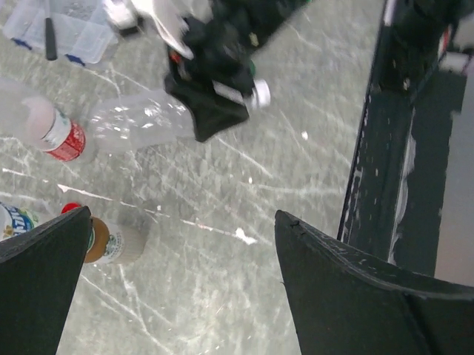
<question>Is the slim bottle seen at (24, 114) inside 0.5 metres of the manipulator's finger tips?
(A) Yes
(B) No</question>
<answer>A</answer>
